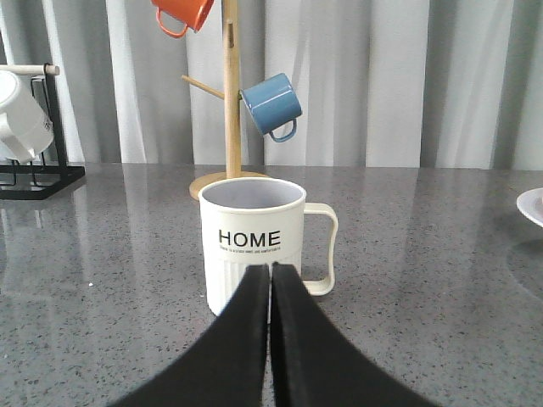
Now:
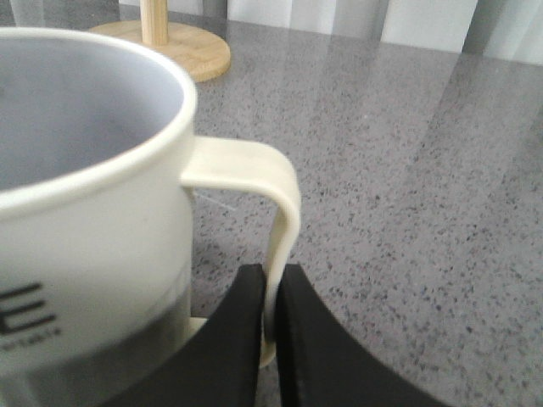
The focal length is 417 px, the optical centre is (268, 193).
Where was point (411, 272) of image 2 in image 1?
[397, 266]
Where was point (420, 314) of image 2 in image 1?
[402, 278]
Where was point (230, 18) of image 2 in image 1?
[266, 164]
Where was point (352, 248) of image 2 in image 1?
[367, 260]
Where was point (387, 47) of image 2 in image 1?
[370, 170]
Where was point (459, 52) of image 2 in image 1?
[418, 167]
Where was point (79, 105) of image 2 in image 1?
[261, 197]
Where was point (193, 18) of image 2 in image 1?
[245, 167]
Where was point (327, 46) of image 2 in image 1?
[331, 173]
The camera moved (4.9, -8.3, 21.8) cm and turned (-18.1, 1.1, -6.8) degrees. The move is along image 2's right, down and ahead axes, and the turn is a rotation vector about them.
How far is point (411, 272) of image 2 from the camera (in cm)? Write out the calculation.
Match in image 1: (397, 266)
Lens distortion: small
Without the rotation = (397, 266) rotated by (18.1, -1.1, 6.8) degrees = (385, 148)
Disparity in y = 148 - 272 = -124 px
Pixels from centre = 148 - 193 = -45 px
Depth = (focal length * move down - pixels from centre * move ahead) / disparity = (417 * (-8.3) - (-45) * 21.8) / (-124) = (-3461.1 - (-981)) / (-124) = -2480.1 / (-124) = 20.0 cm
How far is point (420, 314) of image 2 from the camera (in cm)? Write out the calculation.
Match in image 1: (402, 278)
Lens distortion: small
Without the rotation = (402, 278) rotated by (18.1, -1.1, 6.8) degrees = (388, 160)
Disparity in y = 160 - 314 = -154 px
Pixels from centre = 160 - 193 = -33 px
Depth = (focal length * move down - pixels from centre * move ahead) / disparity = (417 * (-8.3) - (-33) * 21.8) / (-154) = (-3461.1 - (-719.4)) / (-154) = -2741.7 / (-154) = 17.8 cm
